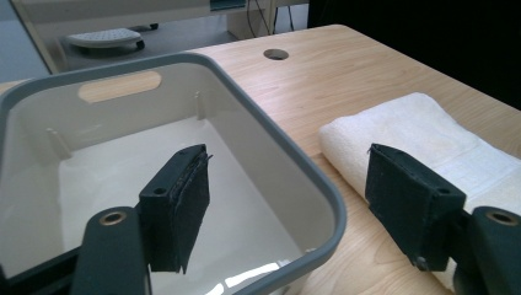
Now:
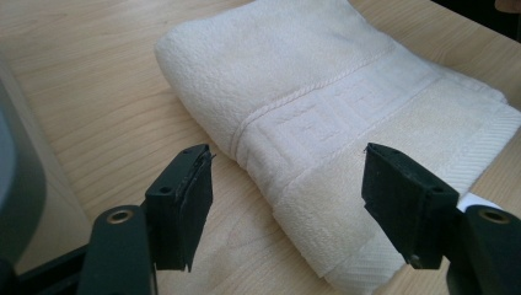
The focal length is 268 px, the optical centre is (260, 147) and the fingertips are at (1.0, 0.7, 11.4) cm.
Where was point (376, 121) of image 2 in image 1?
[475, 193]
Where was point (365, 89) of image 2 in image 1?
[464, 171]
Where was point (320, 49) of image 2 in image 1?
[429, 141]
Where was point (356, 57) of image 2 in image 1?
[454, 148]
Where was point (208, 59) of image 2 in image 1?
[362, 143]
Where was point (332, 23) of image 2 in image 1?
[433, 123]
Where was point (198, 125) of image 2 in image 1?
[344, 180]
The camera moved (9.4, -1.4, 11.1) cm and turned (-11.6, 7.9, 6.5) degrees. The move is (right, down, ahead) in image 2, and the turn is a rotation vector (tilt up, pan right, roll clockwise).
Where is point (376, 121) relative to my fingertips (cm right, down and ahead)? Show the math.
Same point in image 1: (475, 193)
Lens distortion: small
With the camera's turn undone = (475, 193) rotated by (11.6, -7.9, -6.5) degrees = (420, 116)
Disparity in x = 420 - 376 = 44 px
Pixels from centre = 420 - 260 = 160 px
Depth = (focal length * move right - pixels from centre * move ahead) / disparity = (268 * 9.4 - 160 * 11.1) / 44 = (2519.2 - 1776) / 44 = 743.2 / 44 = 16.9 cm
Right of the camera = (x - centre x) * depth / focal length = (376 - 260) * 16.9 / 268 = 7.3 cm
Down from the camera = (y - centre y) * depth / focal length = (121 - 147) * 16.9 / 268 = -1.6 cm
From the fingertips = (right, down, depth) - fingertips = (7.3, -1.6, 16.9) - (1.0, 0.7, 11.4) = (6.3, -2.3, 5.5) cm
Would closing now pinch that exact spot? no
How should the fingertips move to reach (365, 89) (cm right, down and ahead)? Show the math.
Same point in image 1: (464, 171)
Lens distortion: small
With the camera's turn undone = (464, 171) rotated by (11.6, -7.9, -6.5) degrees = (411, 97)
Disparity in x = 411 - 365 = 46 px
Pixels from centre = 411 - 260 = 151 px
Depth = (focal length * move right - pixels from centre * move ahead) / disparity = (268 * 9.4 - 151 * 11.1) / 46 = (2519.2 - 1676.1) / 46 = 843.1 / 46 = 18.3 cm
Right of the camera = (x - centre x) * depth / focal length = (365 - 260) * 18.3 / 268 = 7.2 cm
Down from the camera = (y - centre y) * depth / focal length = (89 - 147) * 18.3 / 268 = -4.0 cm
From the fingertips = (right, down, depth) - fingertips = (7.2, -4.0, 18.3) - (1.0, 0.7, 11.4) = (6.2, -4.7, 6.9) cm
Would closing now pinch that exact spot? no
